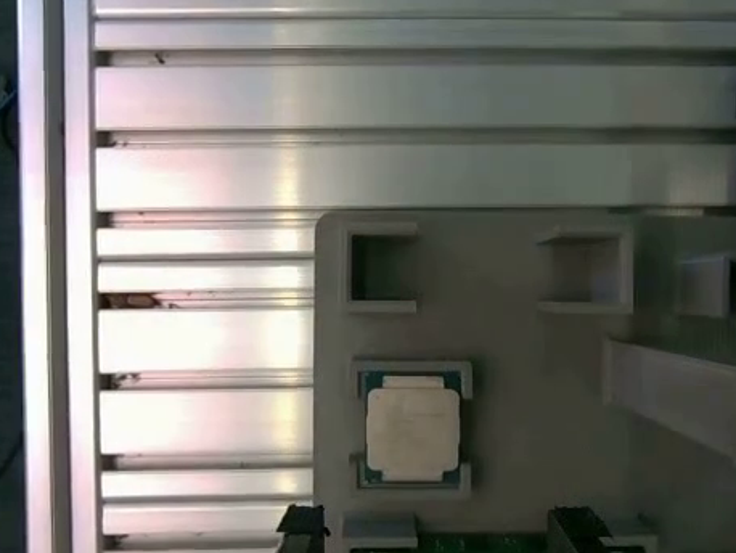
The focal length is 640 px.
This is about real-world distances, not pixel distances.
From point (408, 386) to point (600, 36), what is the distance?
0.198 meters

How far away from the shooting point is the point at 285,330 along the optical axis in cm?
31.4

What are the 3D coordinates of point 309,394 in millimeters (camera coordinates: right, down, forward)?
(-29, 58, 313)

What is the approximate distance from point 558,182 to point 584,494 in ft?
0.506

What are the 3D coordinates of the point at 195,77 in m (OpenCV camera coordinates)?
(-0.084, -0.097, 0.316)

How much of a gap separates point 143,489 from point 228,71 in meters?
0.210

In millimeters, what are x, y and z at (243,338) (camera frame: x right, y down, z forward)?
(-61, 30, 315)

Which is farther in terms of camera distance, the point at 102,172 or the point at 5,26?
the point at 5,26

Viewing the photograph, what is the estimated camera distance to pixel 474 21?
0.314 metres

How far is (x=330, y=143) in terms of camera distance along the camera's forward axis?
31.4 centimetres

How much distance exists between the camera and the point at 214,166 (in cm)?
31.6

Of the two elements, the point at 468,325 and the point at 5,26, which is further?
the point at 5,26

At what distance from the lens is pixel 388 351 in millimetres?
307

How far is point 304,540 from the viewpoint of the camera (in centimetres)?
12.8

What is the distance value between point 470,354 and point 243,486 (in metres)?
0.129

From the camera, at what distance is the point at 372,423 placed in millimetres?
292

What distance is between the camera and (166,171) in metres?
0.316

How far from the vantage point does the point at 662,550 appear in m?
0.304

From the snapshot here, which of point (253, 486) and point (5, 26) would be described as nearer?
point (253, 486)

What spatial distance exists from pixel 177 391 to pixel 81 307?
0.204 feet

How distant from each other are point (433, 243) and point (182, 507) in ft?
0.588
